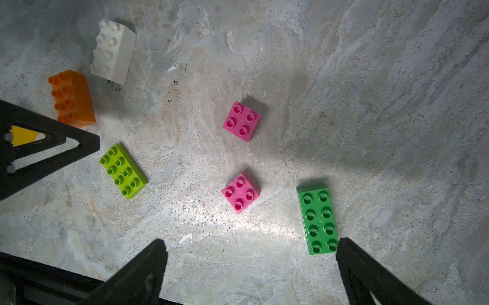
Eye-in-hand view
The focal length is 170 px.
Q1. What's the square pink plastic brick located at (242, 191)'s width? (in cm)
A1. My estimate is 3.4 cm.

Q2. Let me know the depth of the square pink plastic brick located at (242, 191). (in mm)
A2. 190 mm, roughly.

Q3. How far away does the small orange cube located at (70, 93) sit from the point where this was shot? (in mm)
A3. 217 mm, roughly.

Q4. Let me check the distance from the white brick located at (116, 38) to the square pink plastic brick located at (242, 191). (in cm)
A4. roughly 22.6 cm

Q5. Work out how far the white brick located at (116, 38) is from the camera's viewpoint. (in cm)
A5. Depth: 20.5 cm.

